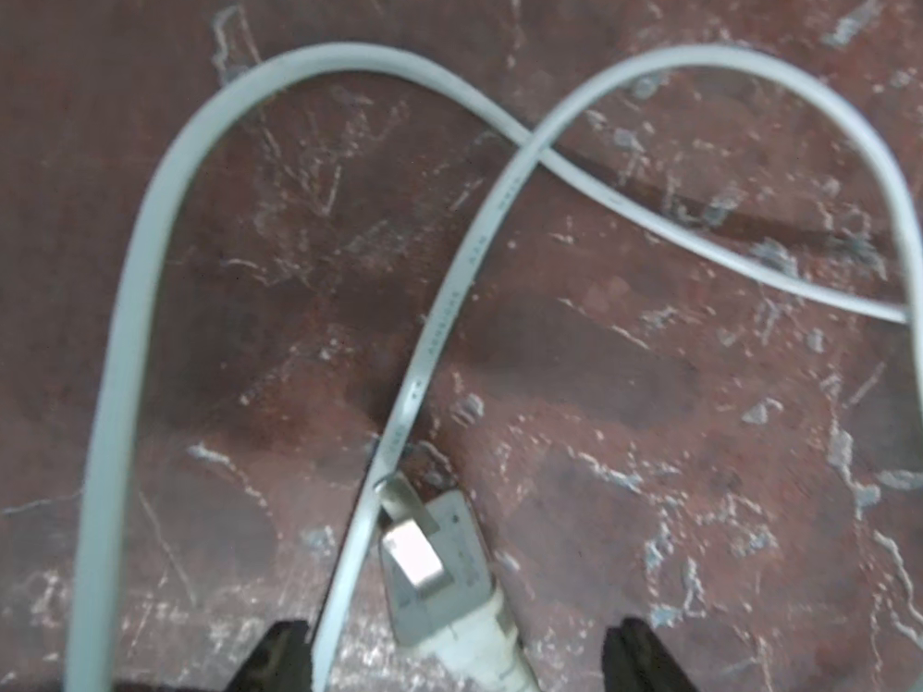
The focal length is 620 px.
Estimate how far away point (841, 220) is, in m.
0.138
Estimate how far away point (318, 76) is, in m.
0.114
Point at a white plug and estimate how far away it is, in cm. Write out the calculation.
Position in the image: (453, 621)
Edge pixels: (398, 641), (504, 598)
Apparent size = √((504 - 398)² + (641 - 598)²) = 114 px
Real size ≈ 1.9 cm
Distance = focal length · real size / apparent size = 620 · 1.9 / 114 = 10.3 cm
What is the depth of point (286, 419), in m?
0.122
